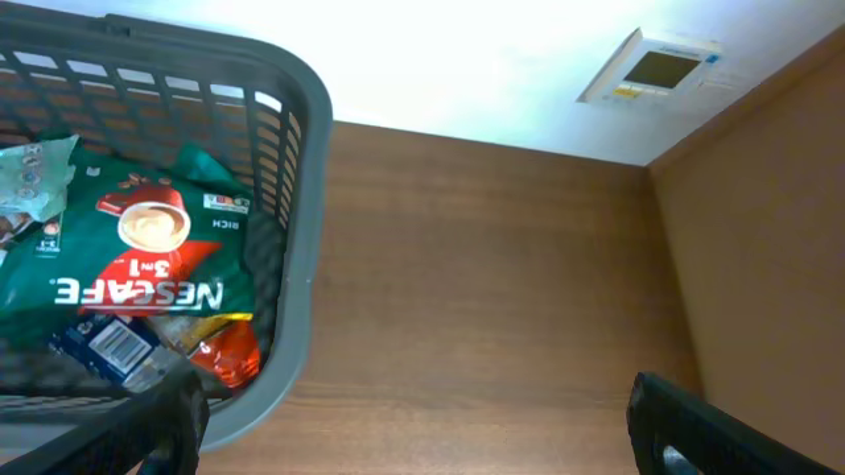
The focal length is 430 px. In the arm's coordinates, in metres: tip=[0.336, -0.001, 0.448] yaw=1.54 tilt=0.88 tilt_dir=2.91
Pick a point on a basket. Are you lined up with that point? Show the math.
Basket: pixel (148, 86)
Spot straight below the gripper: (325, 423)
Gap right in the picture ≈ -0.188 m
Gap up in the picture ≈ 0.262 m
Picture right, in the arm's axes = (cos(yaw), sin(yaw)) = (cos(1.54), sin(1.54)) = (0.031, 1.000)
Picture up, in the arm's axes = (-sin(yaw), cos(yaw)) = (-1.000, 0.031)
Move = gap right × picture right + gap up × picture up = -0.188 × (0.031, 1.000) + 0.262 × (-1.000, 0.031) = (-0.268, -0.180) m
New position = tip + move = (0.336, -0.001) + (-0.268, -0.180) = (0.068, -0.181) m
Distance to move = √((-0.268)² + (-0.180)²) = 0.323 m
Lined up (within 0.02 m)? 0.323 ≥ 0.02, so no
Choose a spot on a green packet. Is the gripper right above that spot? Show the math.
Green packet: pixel (136, 256)
Spot straight below the gripper: (325, 423)
Gap right in the picture ≈ -0.186 m
Gap up in the picture ≈ 0.131 m
Picture right, in the arm's axes = (cos(yaw), sin(yaw)) = (cos(1.54), sin(1.54)) = (0.031, 1.000)
Picture up, in the arm's axes = (-sin(yaw), cos(yaw)) = (-1.000, 0.031)
Move = gap right × picture right + gap up × picture up = -0.186 × (0.031, 1.000) + 0.131 × (-1.000, 0.031) = (-0.137, -0.182) m
New position = tip + move = (0.336, -0.001) + (-0.137, -0.182) = (0.199, -0.183) m
Distance to move = √((-0.137)² + (-0.182)²) = 0.228 m
Lined up (within 0.02 m)? 0.228 ≥ 0.02, so no
